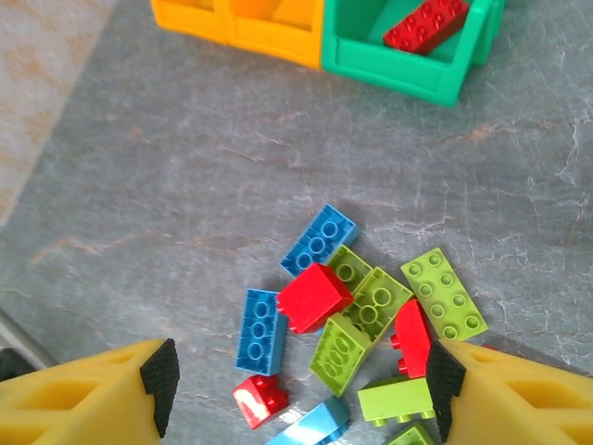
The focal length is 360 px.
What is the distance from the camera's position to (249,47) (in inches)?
14.20

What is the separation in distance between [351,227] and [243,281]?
0.372 ft

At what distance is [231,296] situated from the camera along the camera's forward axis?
1.091ft

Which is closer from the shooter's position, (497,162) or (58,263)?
(497,162)

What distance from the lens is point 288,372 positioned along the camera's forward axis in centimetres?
29.4

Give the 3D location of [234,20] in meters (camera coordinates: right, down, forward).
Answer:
(-0.065, -0.196, 0.355)

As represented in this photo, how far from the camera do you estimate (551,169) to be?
0.26m

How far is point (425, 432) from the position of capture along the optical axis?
0.24m

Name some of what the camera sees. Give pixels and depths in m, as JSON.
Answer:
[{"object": "orange bins", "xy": [241, 23], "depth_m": 0.352}]

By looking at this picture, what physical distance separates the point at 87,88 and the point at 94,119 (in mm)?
61

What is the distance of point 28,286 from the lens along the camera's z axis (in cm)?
45.0

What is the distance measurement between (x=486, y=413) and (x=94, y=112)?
0.56 metres

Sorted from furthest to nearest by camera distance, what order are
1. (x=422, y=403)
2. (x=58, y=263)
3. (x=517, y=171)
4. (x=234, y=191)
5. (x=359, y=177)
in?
(x=58, y=263), (x=234, y=191), (x=359, y=177), (x=517, y=171), (x=422, y=403)

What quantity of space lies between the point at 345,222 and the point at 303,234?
0.04 meters

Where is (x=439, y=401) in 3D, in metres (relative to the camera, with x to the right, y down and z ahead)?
(0.034, 0.044, 0.087)

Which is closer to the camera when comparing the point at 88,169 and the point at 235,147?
the point at 235,147

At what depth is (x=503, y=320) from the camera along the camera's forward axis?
24.5 cm

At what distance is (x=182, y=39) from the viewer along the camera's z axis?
1.486ft
